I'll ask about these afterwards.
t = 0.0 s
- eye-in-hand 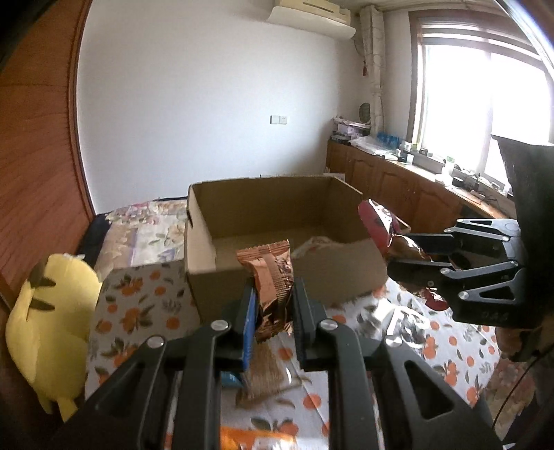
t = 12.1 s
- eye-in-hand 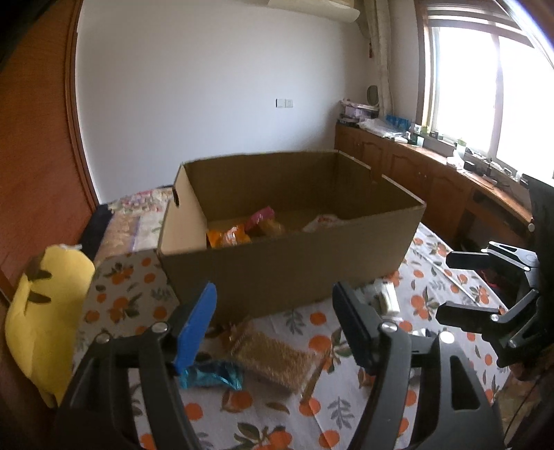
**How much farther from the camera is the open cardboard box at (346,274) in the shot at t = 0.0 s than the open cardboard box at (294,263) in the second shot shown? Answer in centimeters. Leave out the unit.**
6.8

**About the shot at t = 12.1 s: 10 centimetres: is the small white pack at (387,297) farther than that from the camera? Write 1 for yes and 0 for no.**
1

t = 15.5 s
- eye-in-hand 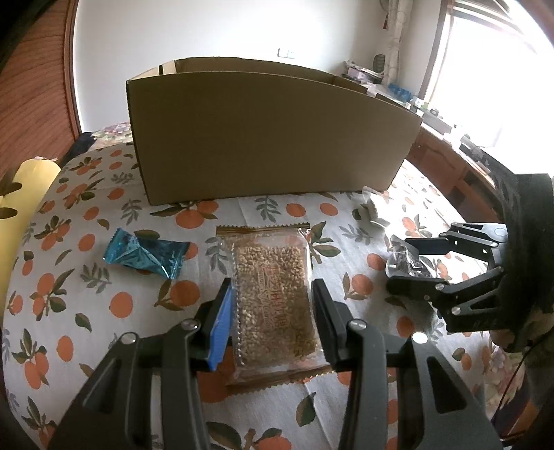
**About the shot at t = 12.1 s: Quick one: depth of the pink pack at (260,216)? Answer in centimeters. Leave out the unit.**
36.8

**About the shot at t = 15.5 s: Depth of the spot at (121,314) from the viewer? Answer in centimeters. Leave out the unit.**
11.3

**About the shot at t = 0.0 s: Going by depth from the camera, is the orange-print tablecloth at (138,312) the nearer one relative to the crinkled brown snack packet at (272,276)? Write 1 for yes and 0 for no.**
0

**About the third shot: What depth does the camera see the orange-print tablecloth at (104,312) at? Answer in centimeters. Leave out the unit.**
10.8

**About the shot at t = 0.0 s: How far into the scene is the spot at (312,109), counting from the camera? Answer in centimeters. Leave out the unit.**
193.3

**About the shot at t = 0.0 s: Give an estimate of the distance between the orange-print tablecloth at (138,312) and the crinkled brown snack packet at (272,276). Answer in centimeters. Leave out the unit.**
27.4

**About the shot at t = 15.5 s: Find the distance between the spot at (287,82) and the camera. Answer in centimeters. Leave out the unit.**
13.1

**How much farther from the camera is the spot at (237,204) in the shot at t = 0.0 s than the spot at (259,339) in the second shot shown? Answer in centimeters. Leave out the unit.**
21.8

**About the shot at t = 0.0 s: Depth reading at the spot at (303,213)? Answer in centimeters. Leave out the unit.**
47.8

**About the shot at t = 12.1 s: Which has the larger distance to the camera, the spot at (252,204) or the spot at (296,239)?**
spot at (252,204)

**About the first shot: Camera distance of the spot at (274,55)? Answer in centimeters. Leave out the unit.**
150.9

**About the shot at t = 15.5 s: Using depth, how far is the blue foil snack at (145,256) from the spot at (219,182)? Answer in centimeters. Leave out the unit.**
9.5

